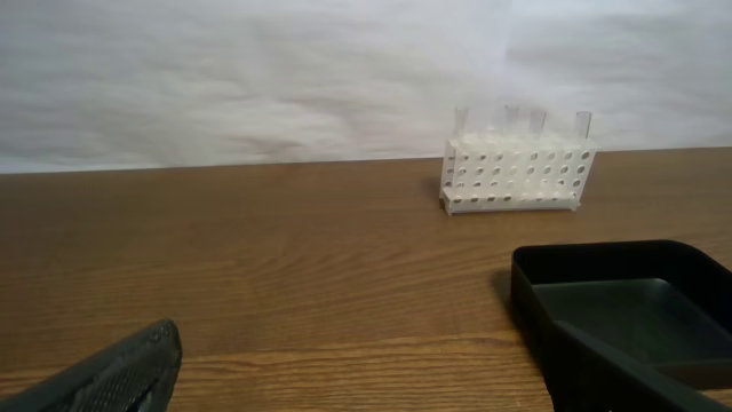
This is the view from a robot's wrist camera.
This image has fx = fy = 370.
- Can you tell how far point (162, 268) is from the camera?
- That's 0.395 m.
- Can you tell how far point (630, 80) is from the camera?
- That's 0.608 m.
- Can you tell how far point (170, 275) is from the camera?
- That's 0.386 m.
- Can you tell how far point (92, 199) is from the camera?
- That's 0.525 m.
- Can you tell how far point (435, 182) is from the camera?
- That's 0.570 m.
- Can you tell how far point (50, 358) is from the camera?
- That's 0.297 m.
